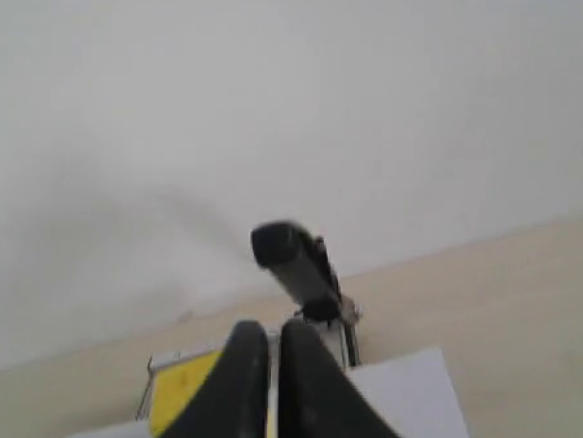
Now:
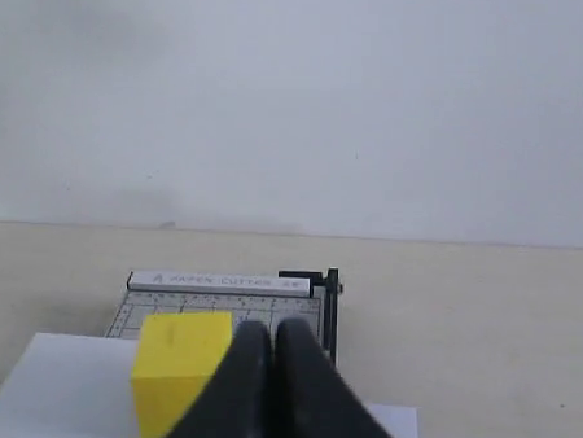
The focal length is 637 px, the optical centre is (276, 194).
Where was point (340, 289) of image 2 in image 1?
[357, 314]
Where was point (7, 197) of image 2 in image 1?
[27, 335]
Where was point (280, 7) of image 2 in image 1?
[225, 72]
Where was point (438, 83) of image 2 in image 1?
[391, 96]
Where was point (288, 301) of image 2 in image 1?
hidden
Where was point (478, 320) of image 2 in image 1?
[506, 306]
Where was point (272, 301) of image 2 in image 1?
hidden
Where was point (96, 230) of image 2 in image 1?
[118, 341]
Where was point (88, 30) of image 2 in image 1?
[62, 147]
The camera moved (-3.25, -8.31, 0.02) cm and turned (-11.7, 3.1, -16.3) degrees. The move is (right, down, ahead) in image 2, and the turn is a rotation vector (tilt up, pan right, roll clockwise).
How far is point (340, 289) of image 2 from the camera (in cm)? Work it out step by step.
In image 1: (357, 314)
Lens distortion: small
With the camera's turn undone = (357, 314) rotated by (11.7, -3.1, 16.3) degrees = (303, 197)
Disparity in y = 197 − 289 = -92 px
Pixels from centre = 197 − 194 = 3 px
Depth = (focal length × move down − pixels from centre × move ahead) ÷ disparity = (637 × (-8.31) − 3 × 0.02) ÷ (-92) = (-5293.47 − 0.06) ÷ (-92) = -5293.53 ÷ (-92) = 57.5 cm
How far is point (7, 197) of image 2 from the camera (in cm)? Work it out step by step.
In image 1: (27, 335)
Lens distortion: small
With the camera's turn undone = (27, 335) rotated by (11.7, -3.1, 16.3) degrees = (-22, 125)
Disparity in y = 125 − 197 = -72 px
Pixels from centre = 125 − 194 = -69 px
Depth = (focal length × move down − pixels from centre × move ahead) ÷ disparity = (637 × (-8.31) − (-69) × 0.02) ÷ (-72) = (-5293.47 − (-1.38)) ÷ (-72) = -5292.09 ÷ (-72) = 73.5 cm
